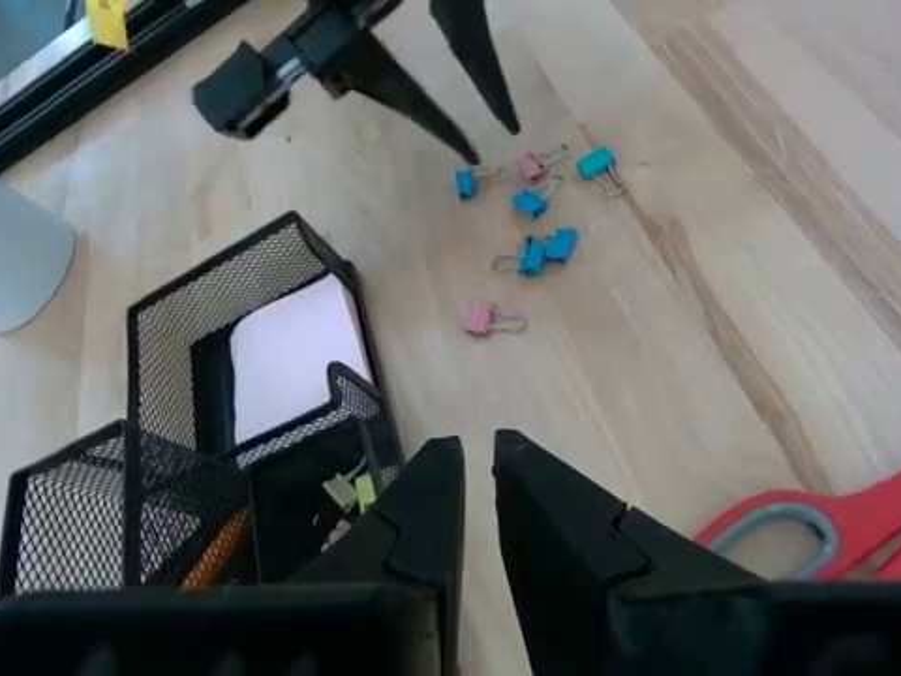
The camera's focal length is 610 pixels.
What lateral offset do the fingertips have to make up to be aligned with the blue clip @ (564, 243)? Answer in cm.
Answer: right by 5.4 centimetres
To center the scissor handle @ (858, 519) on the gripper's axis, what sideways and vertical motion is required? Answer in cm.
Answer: right by 12.1 centimetres and down by 5.4 centimetres
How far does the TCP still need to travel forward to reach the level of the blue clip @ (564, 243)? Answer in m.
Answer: 0.169 metres
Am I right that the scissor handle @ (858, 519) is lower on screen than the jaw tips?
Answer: yes
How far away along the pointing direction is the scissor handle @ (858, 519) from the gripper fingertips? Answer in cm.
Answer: 5.3 centimetres
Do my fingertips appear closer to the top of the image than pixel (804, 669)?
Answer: yes
